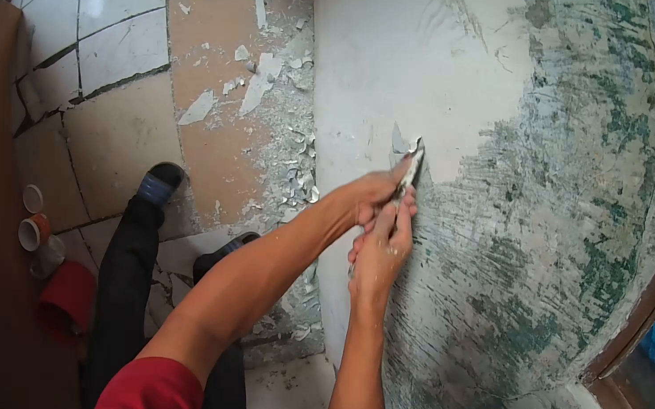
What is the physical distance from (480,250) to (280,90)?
67.5cm

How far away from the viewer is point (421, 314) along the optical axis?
420 millimetres

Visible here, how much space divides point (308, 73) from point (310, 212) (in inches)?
23.42

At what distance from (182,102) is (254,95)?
20.9 centimetres

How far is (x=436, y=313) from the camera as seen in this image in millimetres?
381

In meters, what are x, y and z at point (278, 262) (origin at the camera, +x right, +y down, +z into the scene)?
(-0.049, 0.059, 0.269)

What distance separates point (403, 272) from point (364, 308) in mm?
206

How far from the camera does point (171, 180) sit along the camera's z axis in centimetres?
71.7

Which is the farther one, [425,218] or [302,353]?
[302,353]

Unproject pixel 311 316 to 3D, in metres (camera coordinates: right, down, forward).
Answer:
(-0.074, 0.527, 1.203)

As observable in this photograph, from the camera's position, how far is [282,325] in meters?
1.17

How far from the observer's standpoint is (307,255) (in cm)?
29.6

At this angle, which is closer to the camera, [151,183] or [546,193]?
[546,193]

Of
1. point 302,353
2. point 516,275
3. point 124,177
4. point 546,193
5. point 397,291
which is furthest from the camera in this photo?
point 302,353

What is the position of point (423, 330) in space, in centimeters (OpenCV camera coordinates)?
(17.0, 21.6, 41.7)

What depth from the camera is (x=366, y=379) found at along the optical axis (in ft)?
0.89

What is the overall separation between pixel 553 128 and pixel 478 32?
0.449 feet

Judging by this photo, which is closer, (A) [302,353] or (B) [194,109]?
(B) [194,109]

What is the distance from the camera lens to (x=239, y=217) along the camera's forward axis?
871mm

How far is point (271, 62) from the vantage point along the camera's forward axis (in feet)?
2.28

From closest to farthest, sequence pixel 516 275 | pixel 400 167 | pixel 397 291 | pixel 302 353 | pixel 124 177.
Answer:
pixel 516 275
pixel 400 167
pixel 397 291
pixel 124 177
pixel 302 353

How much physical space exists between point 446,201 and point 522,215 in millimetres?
122

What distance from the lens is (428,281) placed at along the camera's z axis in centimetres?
39.4
